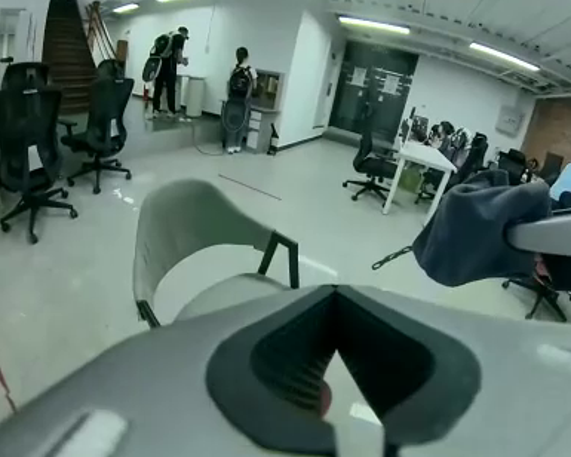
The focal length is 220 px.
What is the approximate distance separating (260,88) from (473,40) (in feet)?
11.528

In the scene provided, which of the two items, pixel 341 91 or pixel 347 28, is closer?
pixel 347 28

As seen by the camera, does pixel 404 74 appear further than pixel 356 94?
No

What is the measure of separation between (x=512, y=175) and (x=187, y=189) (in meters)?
4.207

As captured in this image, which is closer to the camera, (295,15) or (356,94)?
(295,15)

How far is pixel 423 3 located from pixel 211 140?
3.978 m

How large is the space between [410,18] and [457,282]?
4.223 meters

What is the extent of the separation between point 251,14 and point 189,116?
6.916 feet

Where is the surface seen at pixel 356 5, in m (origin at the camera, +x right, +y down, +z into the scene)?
(1.021, -3.654, 2.427)

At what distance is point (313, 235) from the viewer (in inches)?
76.00

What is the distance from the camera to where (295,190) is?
8.407 feet

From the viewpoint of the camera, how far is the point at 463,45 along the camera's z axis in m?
2.348

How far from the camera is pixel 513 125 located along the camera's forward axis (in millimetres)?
2884

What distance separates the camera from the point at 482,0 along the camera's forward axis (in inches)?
43.66

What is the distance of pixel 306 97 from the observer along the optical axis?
12.099ft

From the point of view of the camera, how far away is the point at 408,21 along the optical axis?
221.1 centimetres

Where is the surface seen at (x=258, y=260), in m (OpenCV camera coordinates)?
(-0.183, 0.219, 1.590)

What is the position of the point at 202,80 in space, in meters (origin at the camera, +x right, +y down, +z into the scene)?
(-1.626, -2.564, 3.498)

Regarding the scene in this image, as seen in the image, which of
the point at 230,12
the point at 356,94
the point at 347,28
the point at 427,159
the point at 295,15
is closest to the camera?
the point at 427,159

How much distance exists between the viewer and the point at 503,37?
5.206 ft

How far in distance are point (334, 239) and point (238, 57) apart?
2.739 meters

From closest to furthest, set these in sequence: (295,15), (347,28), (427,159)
(427,159), (295,15), (347,28)

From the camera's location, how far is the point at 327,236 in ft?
6.337
